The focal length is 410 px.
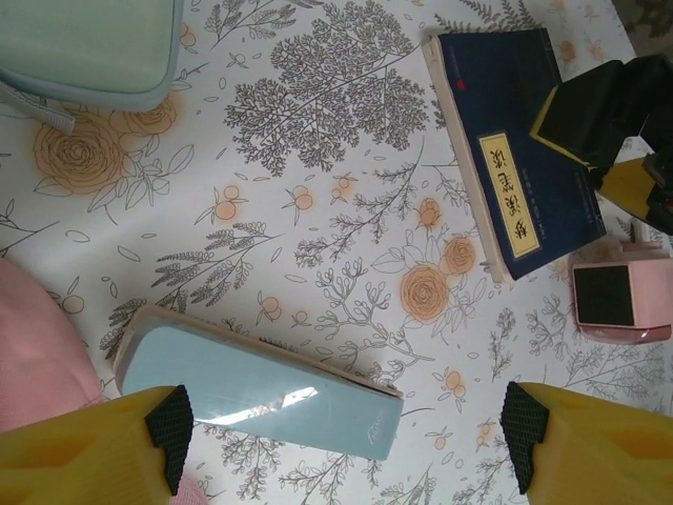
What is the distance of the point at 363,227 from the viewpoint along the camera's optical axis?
0.27 m

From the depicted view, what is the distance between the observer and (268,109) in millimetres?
250

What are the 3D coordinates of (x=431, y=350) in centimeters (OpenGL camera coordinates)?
(6.3, -6.7, -28.1)

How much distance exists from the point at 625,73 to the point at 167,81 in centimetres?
26.3

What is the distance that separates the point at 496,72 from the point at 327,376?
26.1cm

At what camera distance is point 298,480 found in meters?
0.24

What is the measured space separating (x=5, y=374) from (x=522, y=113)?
0.36 meters

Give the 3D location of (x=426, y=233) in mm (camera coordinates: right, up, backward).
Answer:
(61, 14, -288)

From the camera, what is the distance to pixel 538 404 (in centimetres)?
7.8

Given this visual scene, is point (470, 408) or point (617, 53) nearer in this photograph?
point (470, 408)

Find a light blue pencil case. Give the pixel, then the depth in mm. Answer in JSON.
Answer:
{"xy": [264, 384], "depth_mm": 176}

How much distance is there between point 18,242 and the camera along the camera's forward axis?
19.4cm

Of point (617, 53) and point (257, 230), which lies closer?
point (257, 230)

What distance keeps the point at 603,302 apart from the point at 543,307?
0.04 meters

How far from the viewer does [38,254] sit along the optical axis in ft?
0.65

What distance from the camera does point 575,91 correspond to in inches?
10.32

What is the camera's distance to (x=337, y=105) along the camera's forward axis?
268mm

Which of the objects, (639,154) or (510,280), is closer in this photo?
(510,280)
